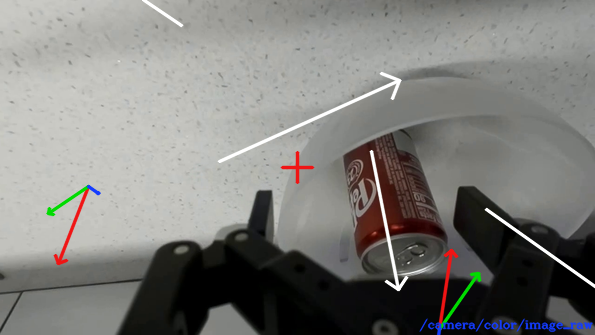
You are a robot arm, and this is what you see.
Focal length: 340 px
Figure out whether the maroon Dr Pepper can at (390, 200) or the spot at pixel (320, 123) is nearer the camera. The maroon Dr Pepper can at (390, 200).
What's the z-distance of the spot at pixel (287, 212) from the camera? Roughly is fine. 21 centimeters.
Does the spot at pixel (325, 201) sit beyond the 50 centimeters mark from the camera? Nope.
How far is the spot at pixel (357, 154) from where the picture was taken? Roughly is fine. 25 centimeters.
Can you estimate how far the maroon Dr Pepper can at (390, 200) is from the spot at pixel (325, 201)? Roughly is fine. 10 centimeters.
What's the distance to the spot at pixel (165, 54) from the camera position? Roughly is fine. 22 centimeters.
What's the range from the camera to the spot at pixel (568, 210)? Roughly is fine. 24 centimeters.
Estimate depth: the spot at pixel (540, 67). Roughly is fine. 24 centimeters.
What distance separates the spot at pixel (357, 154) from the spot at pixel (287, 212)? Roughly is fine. 8 centimeters.
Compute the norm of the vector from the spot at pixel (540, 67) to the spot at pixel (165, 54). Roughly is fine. 26 centimeters.
